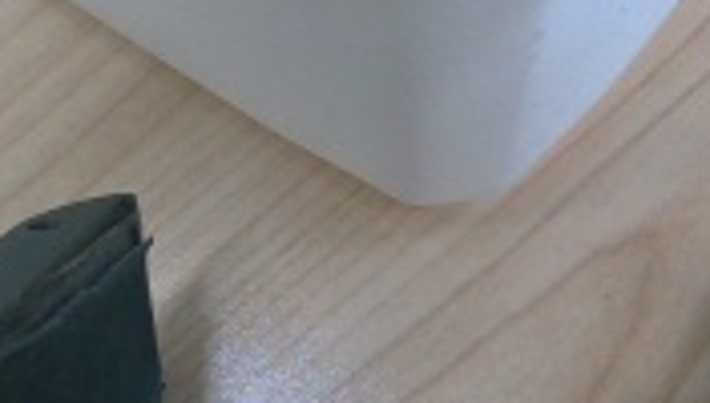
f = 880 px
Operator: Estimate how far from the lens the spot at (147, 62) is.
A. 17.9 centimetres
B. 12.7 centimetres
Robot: B
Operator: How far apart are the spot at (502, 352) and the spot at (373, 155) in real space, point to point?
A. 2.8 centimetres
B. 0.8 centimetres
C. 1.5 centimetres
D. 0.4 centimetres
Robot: A
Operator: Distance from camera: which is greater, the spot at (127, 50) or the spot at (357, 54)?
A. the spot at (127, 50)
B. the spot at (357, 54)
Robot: A
